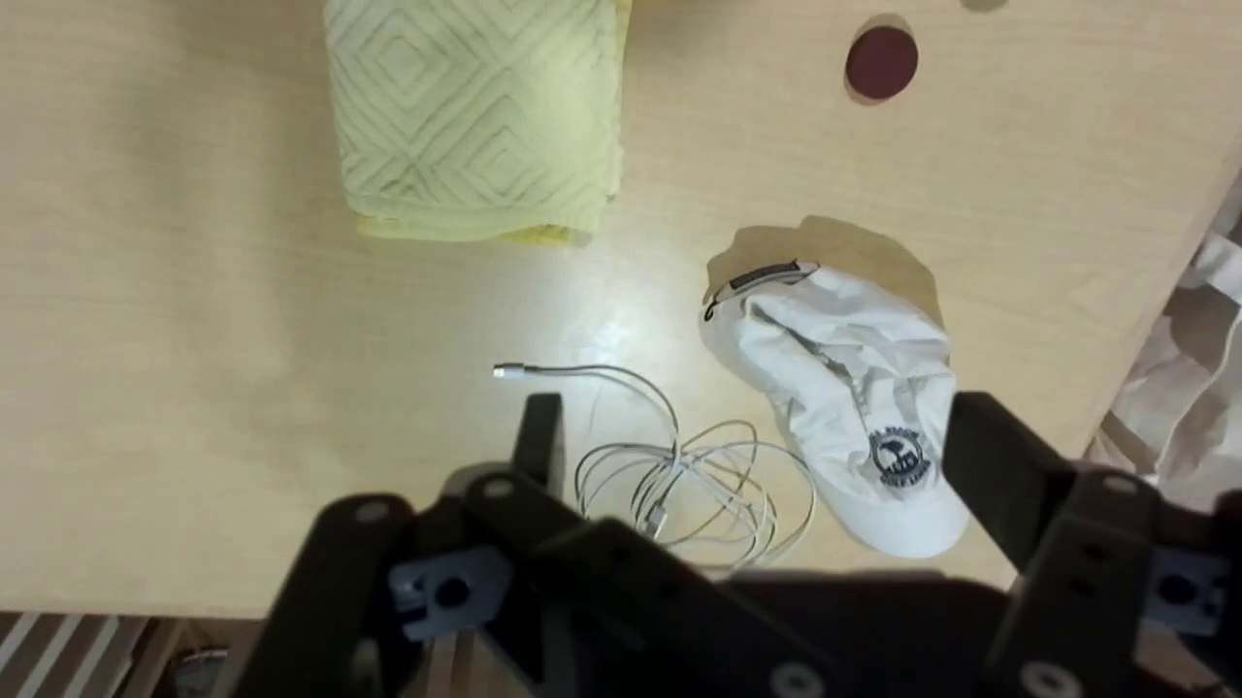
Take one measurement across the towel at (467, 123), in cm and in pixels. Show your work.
Real size ≈ 16.8 cm
Edges: (334, 123), (620, 123)
Apparent size = 620 - 334 = 286 px
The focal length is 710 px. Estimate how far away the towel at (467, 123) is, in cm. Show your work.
Depth = focal length × real size / apparent size = 710 × 16.8 / 286 = 41.7 cm
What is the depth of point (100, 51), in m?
0.398
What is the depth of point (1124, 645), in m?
0.073
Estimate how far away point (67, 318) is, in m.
0.473
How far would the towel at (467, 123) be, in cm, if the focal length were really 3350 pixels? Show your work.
Depth = focal length × real size / apparent size = 3350 × 16.8 / 286 = 196.8 cm
